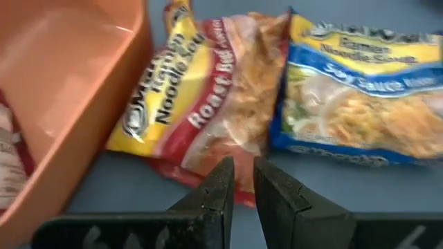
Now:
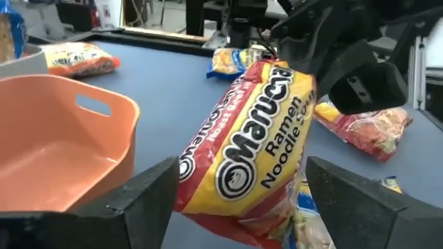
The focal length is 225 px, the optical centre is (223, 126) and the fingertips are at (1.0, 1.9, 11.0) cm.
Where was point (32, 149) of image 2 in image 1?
[33, 21]
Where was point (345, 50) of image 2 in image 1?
out of view
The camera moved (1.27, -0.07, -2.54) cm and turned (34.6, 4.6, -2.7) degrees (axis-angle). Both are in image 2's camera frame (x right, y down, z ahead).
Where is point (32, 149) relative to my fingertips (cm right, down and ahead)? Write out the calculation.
Same point in image 1: (33, 21)
Lens distortion: small, but there's too little parallax to triangulate reliably
Depth ~ 23.1 cm
Right of the camera ~ -19.9 cm
Down from the camera ~ 2.3 cm
From the fingertips = (right, down, depth) - fingertips = (-19.9, 2.3, 23.1) - (1.0, 1.9, 11.0) = (-20.9, 0.4, 12.1) cm
Is that point where the fingertips would close? no
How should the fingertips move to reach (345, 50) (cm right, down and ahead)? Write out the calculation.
Same point in image 1: out of view, so can't triangulate
Depth ~ 17.2 cm
Right of the camera = (x - centre x) * depth / focal length = (345 - 223) * 17.2 / 225 = 9.3 cm
Down from the camera = (y - centre y) * depth / focal length = (50 - 126) * 17.2 / 225 = -5.8 cm
From the fingertips = (right, down, depth) - fingertips = (9.3, -5.8, 17.2) - (1.0, 1.9, 11.0) = (8.3, -7.7, 6.2) cm
Is that point where the fingertips would close? no
